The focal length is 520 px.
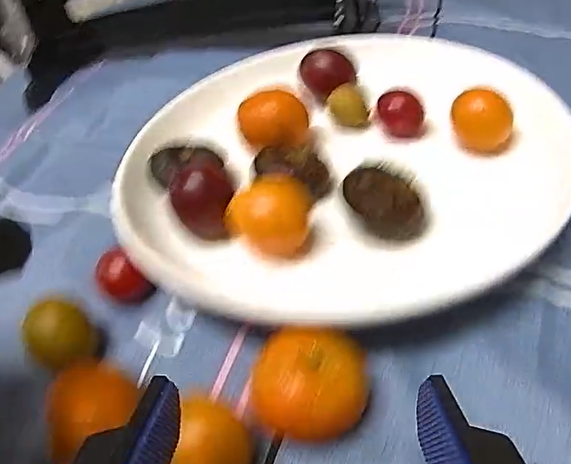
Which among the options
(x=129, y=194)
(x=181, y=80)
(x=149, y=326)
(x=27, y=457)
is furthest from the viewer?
(x=181, y=80)

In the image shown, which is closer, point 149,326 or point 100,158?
point 149,326

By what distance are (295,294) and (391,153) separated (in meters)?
0.115

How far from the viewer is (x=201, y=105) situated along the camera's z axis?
0.347m

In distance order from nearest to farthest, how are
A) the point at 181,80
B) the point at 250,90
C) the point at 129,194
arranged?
the point at 129,194 < the point at 250,90 < the point at 181,80

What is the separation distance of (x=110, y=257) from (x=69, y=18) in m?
0.412

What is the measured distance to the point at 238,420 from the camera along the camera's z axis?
17.0 centimetres

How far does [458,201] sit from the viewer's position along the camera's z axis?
10.10 inches

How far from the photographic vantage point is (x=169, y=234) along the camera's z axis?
0.880ft

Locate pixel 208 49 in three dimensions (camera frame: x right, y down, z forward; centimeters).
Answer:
(-7.8, -18.3, 49.0)

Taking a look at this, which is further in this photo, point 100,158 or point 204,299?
point 100,158

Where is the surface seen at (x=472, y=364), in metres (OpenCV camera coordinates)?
(0.075, 0.052, 0.191)

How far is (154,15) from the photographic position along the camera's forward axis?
47.2 centimetres

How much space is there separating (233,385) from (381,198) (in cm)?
10.7

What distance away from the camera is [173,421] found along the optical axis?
0.108m

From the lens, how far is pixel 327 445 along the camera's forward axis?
17.9cm

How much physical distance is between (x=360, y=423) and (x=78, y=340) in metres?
0.129

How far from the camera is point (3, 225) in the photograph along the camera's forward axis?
0.132 metres

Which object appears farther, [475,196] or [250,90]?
[250,90]

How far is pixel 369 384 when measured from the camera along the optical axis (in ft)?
0.639

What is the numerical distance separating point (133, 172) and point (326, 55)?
0.148 meters

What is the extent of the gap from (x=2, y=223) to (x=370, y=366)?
146mm

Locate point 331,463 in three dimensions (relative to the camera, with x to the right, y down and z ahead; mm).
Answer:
(17, 84, 173)
